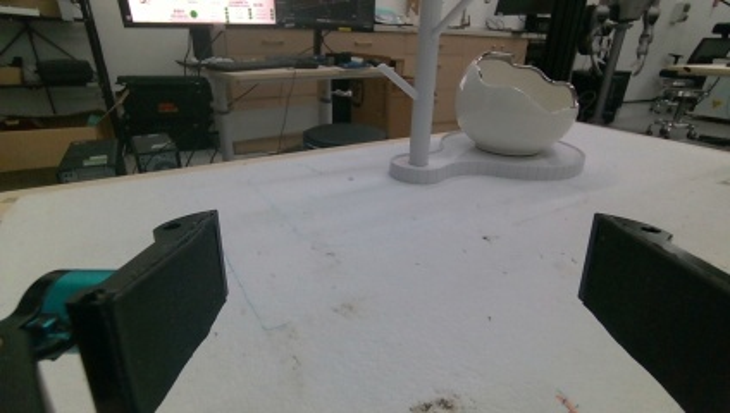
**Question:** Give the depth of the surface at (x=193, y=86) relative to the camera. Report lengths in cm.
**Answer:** Maybe 216.2cm.

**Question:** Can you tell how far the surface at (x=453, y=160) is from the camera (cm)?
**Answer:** It's roughly 40.0cm from the lens.

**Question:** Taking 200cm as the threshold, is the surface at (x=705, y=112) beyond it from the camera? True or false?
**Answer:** true

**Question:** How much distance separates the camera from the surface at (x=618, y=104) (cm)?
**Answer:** Roughly 345.6cm.

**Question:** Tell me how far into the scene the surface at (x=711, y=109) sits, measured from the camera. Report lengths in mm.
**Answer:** I'd say 3515mm.

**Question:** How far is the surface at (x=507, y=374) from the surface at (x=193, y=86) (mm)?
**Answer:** It's about 2389mm.

